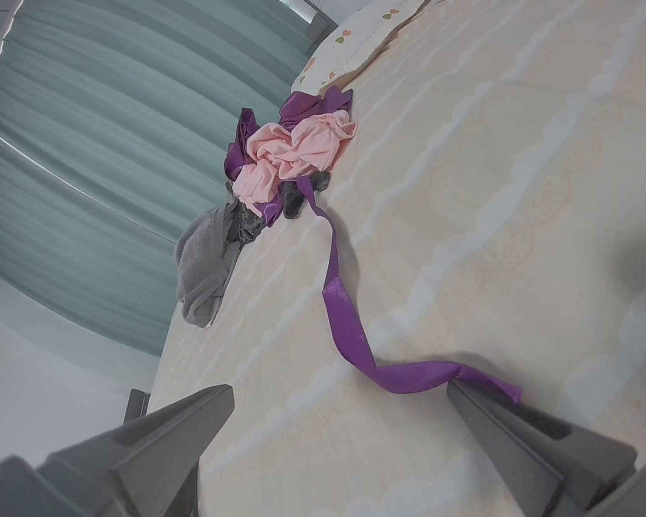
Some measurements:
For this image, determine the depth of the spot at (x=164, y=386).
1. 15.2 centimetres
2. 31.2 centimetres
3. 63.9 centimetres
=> 3
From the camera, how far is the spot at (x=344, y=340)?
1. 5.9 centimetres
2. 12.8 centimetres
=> 2
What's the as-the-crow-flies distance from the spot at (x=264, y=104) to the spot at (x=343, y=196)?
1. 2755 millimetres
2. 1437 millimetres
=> 2
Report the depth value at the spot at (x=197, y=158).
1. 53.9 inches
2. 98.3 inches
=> 1
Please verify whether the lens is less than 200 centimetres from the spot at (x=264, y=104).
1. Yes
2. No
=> 1
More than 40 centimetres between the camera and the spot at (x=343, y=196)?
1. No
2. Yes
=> 1
